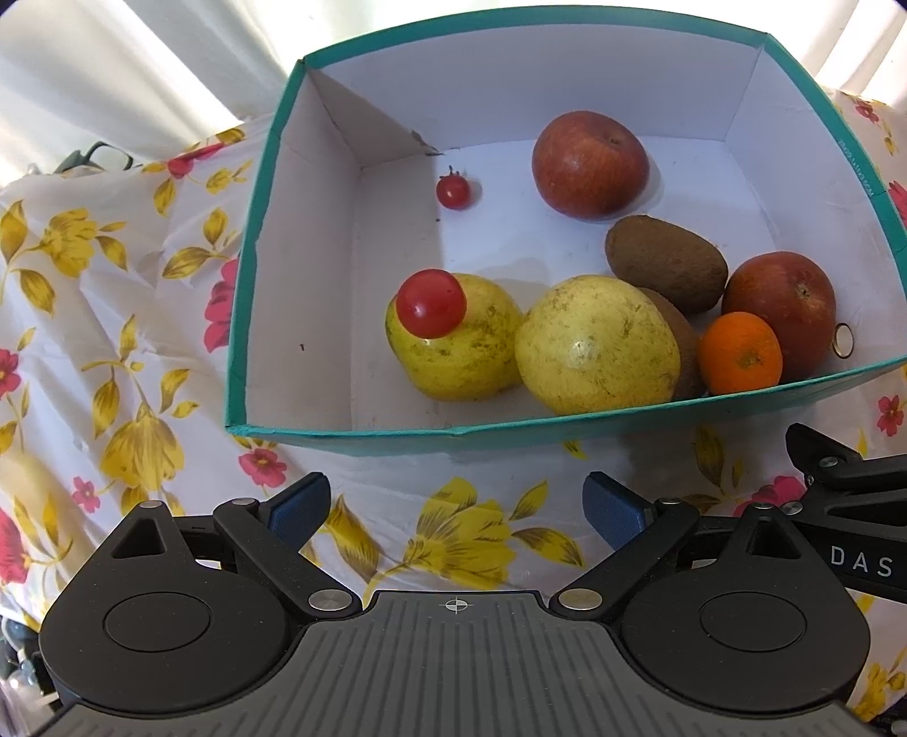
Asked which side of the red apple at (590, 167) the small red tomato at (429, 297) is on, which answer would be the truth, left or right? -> Left
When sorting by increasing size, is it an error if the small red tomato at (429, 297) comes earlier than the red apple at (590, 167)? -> No
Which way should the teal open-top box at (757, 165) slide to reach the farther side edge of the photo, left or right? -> Left
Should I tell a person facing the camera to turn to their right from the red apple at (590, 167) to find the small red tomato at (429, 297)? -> Yes
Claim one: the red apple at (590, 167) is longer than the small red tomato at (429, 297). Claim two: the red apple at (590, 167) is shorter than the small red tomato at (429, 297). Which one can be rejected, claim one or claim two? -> Claim two
